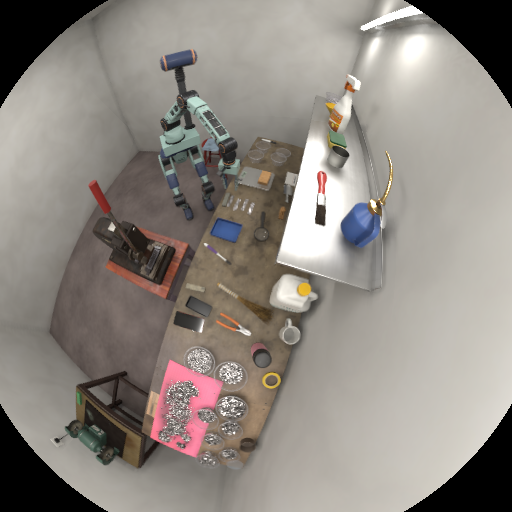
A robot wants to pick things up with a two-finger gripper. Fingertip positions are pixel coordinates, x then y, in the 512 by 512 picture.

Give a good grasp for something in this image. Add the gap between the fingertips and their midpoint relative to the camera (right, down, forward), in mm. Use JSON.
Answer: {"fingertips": [[312, 194], [328, 199]], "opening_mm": 45, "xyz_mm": [168, -154, 428]}

